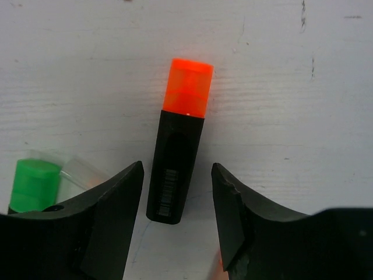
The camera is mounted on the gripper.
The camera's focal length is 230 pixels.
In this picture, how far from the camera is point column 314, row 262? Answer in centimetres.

about 3.9 cm

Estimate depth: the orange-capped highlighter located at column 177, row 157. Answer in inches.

about 5.6 in

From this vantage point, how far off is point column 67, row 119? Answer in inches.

about 6.1 in

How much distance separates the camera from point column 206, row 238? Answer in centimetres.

about 16.3 cm

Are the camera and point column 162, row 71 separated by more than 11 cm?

yes

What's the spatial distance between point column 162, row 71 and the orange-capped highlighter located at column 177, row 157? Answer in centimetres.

about 5.7 cm

